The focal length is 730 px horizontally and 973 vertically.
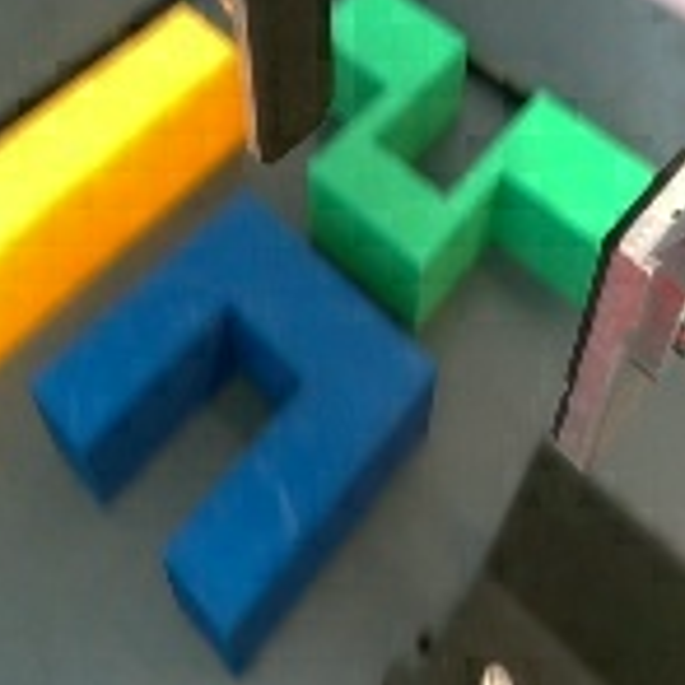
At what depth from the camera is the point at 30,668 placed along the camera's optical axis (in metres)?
0.235

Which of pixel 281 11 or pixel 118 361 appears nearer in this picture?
pixel 281 11

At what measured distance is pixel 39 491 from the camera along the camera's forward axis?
0.874ft

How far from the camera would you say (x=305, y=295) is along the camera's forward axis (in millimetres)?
271

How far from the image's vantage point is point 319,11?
0.558ft

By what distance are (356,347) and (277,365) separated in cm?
2.9

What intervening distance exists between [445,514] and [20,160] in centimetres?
19.4

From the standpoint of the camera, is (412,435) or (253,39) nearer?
(253,39)

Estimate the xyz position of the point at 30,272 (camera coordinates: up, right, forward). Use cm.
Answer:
(2.0, -12.0, 28.8)

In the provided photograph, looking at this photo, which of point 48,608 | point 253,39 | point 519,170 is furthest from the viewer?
point 519,170

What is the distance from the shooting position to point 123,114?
12.12 inches

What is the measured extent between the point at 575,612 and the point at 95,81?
24.9cm

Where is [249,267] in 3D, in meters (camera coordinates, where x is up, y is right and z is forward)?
(0.021, -0.035, 0.278)

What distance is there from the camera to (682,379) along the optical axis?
0.292 meters

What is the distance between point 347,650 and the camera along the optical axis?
0.238 metres

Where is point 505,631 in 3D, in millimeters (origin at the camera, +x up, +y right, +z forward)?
(-71, 54, 234)

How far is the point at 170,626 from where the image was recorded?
0.795 feet

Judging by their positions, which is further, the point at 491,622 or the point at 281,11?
the point at 491,622

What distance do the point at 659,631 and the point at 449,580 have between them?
0.227 ft

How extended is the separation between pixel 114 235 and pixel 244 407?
0.280 ft

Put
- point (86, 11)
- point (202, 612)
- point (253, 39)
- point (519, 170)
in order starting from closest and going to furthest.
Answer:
point (253, 39) < point (202, 612) < point (519, 170) < point (86, 11)

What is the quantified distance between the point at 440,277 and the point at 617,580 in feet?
0.385

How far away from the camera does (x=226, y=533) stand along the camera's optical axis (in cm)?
22.6
